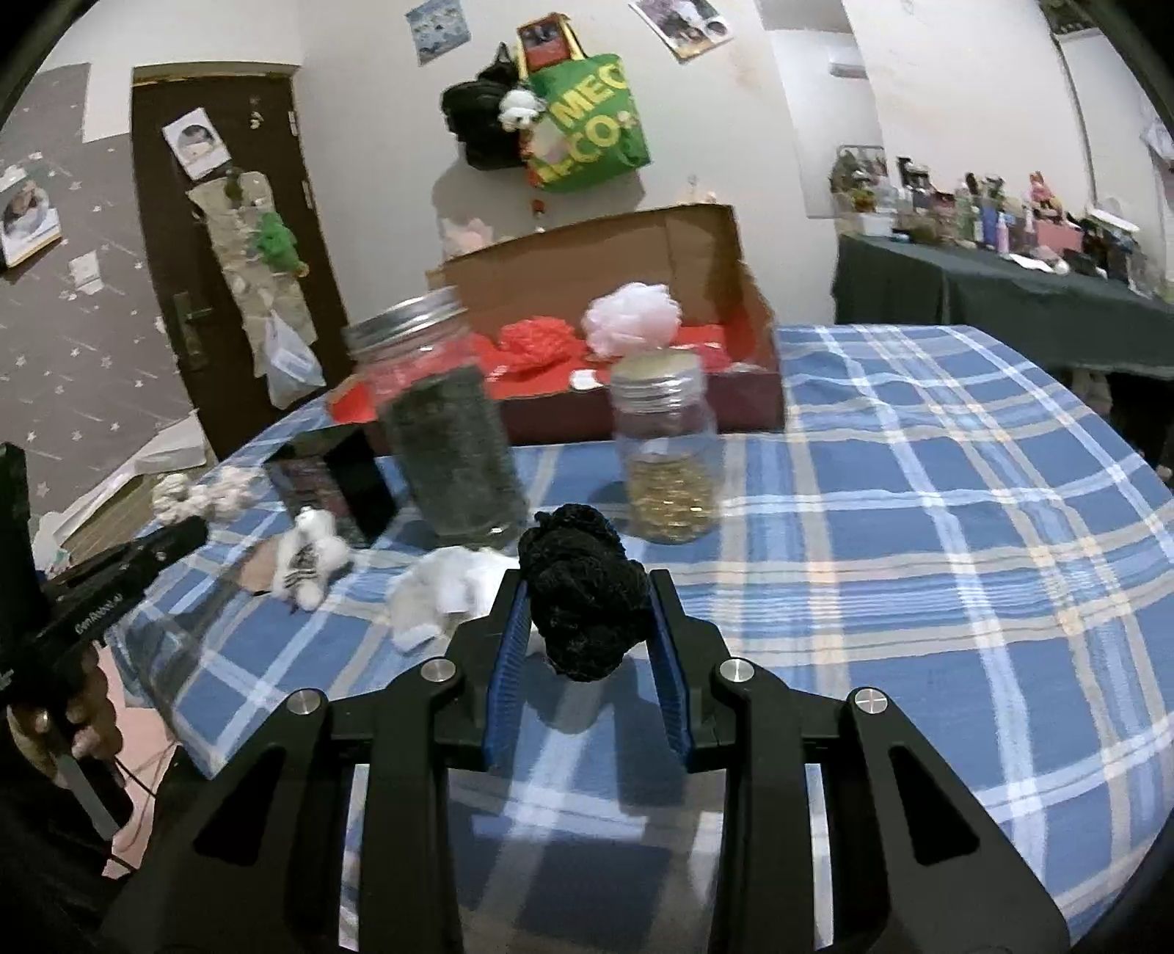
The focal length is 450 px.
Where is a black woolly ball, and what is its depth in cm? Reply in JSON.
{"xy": [588, 594], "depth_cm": 10.1}
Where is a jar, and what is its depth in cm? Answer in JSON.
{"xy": [413, 352], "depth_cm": 17.5}
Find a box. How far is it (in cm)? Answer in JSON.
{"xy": [328, 468], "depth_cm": 22.5}
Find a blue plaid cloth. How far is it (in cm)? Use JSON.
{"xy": [947, 534], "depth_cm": 15.2}
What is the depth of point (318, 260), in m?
1.471
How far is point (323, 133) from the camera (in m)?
1.225
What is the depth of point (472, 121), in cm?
96.9
